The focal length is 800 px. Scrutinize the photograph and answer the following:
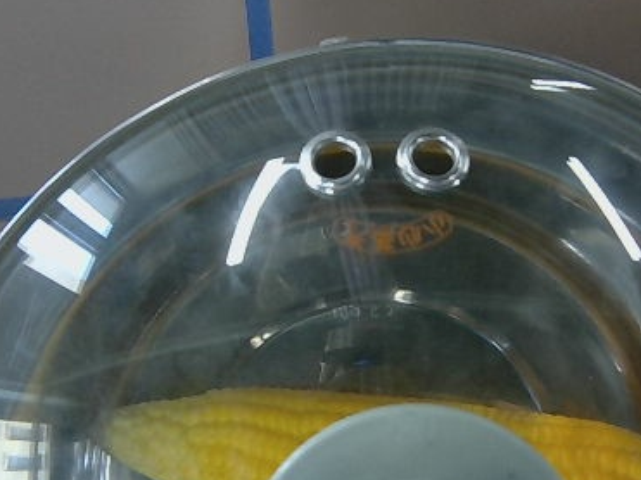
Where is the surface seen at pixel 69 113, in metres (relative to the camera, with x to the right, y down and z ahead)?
(-0.106, -0.054, 0.344)

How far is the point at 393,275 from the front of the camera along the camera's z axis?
0.916 ft

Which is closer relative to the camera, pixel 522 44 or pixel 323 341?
pixel 323 341

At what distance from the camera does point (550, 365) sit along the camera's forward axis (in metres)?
0.278

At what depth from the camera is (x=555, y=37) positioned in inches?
13.28

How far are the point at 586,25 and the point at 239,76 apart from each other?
0.191 meters

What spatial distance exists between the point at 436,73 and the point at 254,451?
0.121 m

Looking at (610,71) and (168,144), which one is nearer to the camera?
(168,144)

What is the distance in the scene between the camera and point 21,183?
0.342 meters

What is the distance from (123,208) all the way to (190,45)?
0.151 m

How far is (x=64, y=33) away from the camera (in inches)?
13.69

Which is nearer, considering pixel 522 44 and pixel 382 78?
pixel 382 78

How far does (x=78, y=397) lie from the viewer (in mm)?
224

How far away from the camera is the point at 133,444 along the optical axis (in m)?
0.242

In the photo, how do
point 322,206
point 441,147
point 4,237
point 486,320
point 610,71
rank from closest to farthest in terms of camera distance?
point 4,237 → point 441,147 → point 322,206 → point 486,320 → point 610,71

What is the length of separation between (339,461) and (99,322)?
0.311 feet

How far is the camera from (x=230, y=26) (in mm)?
345

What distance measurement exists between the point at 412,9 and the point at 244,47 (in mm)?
74

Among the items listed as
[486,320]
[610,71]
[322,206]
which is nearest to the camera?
[322,206]

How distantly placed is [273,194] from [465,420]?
4.15 inches

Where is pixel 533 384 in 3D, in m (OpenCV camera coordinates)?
(0.076, 0.052, 0.282)

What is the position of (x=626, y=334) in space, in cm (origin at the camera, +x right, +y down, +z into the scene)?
(10.0, 3.1, 25.6)

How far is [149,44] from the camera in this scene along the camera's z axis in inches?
13.61
